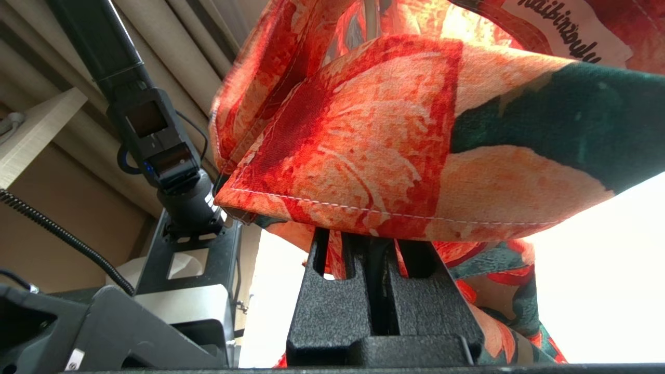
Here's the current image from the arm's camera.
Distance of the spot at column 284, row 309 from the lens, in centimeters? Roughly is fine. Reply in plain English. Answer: The spot at column 284, row 309 sits 45 centimeters from the camera.
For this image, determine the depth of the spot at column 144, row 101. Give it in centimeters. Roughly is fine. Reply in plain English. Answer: The distance from the camera to the spot at column 144, row 101 is 43 centimeters.
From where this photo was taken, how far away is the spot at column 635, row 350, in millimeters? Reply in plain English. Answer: The spot at column 635, row 350 lies at roughly 283 millimeters from the camera.
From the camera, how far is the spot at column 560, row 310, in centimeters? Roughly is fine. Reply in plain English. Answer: The z-distance from the camera to the spot at column 560, row 310 is 32 centimeters.
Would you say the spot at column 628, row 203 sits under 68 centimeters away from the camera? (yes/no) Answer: yes
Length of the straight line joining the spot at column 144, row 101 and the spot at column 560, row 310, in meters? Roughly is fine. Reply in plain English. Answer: The straight-line distance between the spot at column 144, row 101 and the spot at column 560, row 310 is 0.53 meters.
